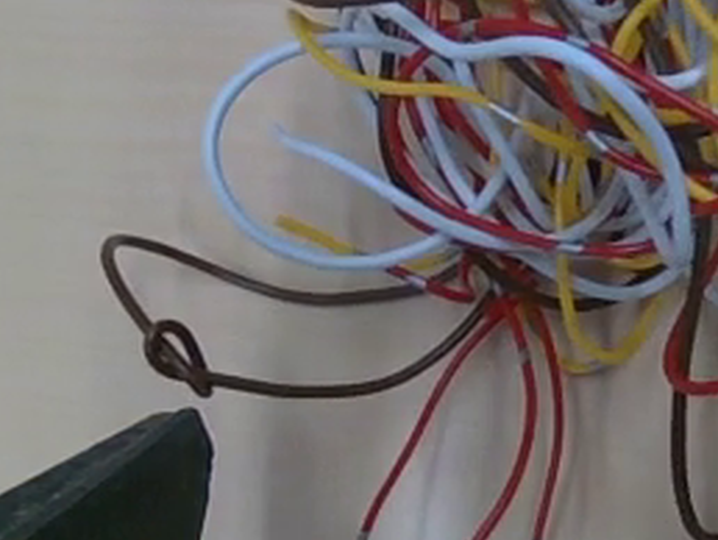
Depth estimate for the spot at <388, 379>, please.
17.6 cm
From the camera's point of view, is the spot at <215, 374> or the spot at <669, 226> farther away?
the spot at <215, 374>
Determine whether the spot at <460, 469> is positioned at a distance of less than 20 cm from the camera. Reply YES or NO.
YES
